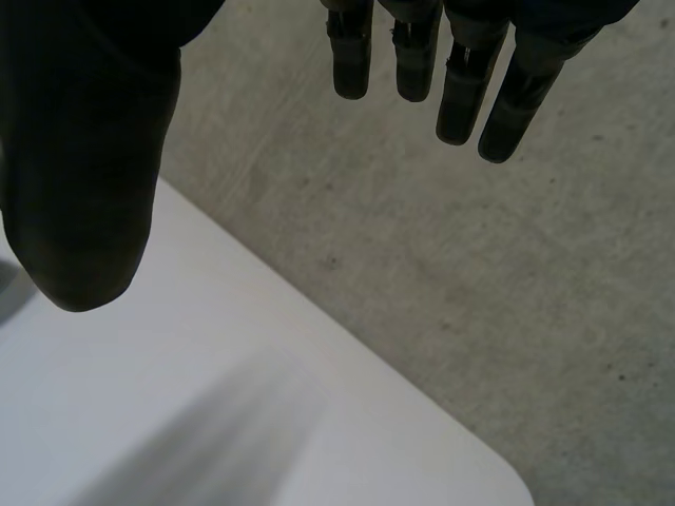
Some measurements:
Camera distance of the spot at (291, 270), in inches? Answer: ~27.3 inches
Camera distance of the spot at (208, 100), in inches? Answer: ~27.4 inches
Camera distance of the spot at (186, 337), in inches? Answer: ~18.0 inches
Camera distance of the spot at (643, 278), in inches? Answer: ~22.1 inches
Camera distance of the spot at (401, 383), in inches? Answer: ~25.4 inches
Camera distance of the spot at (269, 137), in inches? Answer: ~26.6 inches
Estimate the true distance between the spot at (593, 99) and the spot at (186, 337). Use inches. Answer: ~23.5 inches
